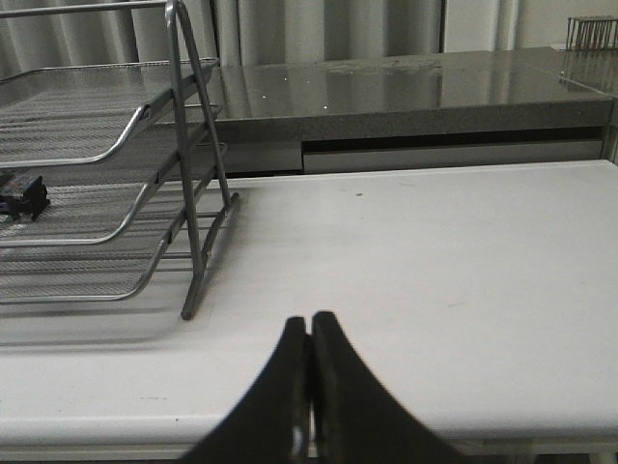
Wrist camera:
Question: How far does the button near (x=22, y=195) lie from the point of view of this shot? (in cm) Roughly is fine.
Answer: 41 centimeters

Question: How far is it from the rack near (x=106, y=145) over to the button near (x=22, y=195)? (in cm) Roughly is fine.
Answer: 9 centimeters

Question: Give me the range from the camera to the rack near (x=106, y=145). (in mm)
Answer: 387 millimeters

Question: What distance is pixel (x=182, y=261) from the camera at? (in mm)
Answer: 532 millimeters

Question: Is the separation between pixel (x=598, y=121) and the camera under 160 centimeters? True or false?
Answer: true

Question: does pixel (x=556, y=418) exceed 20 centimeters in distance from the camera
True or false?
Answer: true

